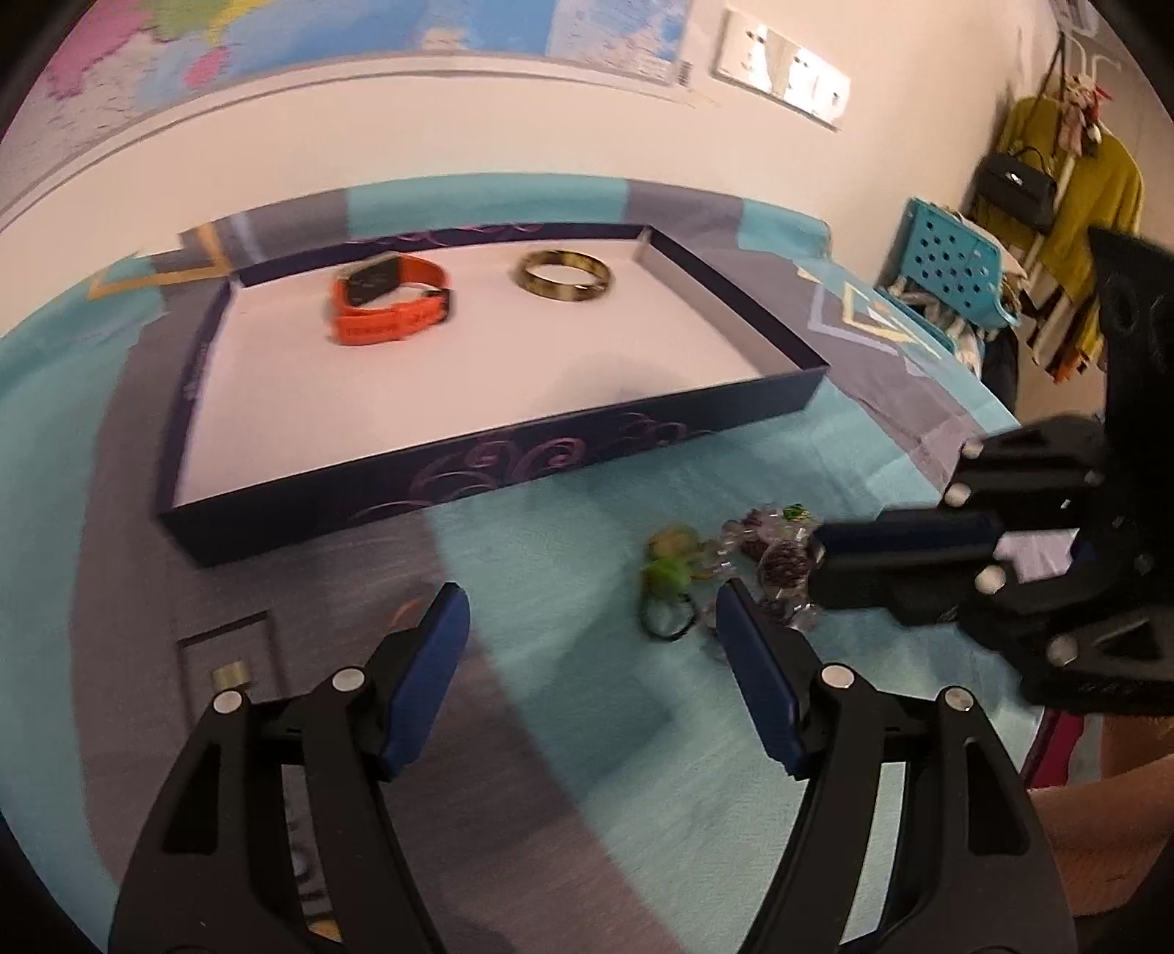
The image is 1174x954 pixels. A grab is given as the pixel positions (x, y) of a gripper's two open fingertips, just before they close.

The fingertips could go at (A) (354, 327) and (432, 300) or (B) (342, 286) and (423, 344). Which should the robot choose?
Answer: B

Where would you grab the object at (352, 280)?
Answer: [[315, 320], [470, 296]]

